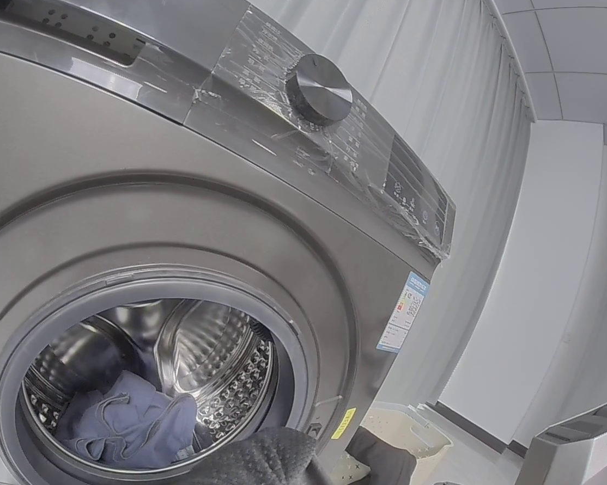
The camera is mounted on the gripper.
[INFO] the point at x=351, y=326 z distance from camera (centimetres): 31.8
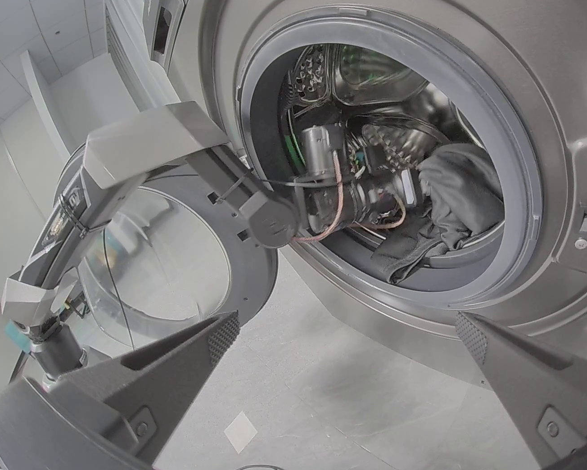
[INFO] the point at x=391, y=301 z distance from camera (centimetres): 33.7
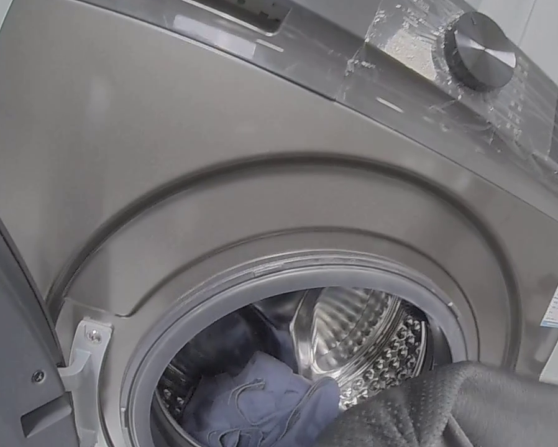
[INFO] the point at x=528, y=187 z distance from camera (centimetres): 22.1
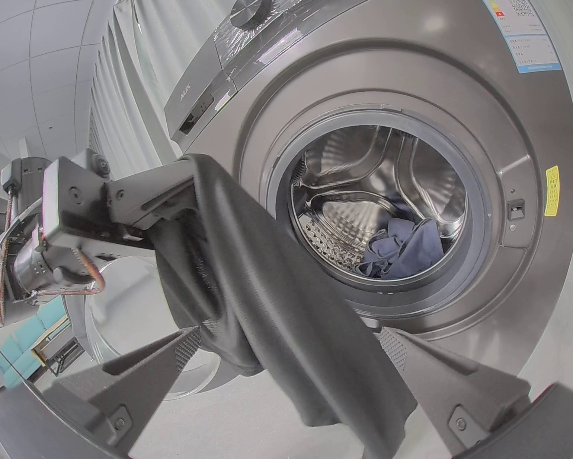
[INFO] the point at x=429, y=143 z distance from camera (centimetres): 15.8
